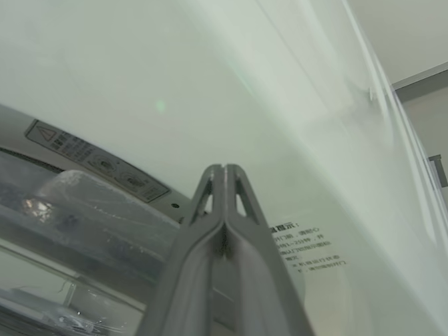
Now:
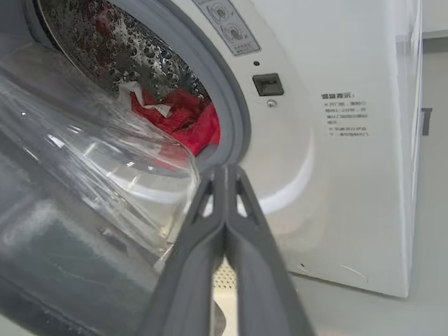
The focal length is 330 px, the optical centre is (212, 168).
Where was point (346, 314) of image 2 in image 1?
out of view
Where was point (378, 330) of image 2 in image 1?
out of view
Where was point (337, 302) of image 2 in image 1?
out of view
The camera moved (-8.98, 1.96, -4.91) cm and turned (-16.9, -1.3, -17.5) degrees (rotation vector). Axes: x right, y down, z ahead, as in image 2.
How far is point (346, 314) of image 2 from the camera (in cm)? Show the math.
Match in image 1: out of view, so can't triangulate
Estimated depth ≈ 56.2 cm
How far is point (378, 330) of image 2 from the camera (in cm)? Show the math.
Match in image 1: out of view, so can't triangulate
Estimated depth ≈ 52.6 cm
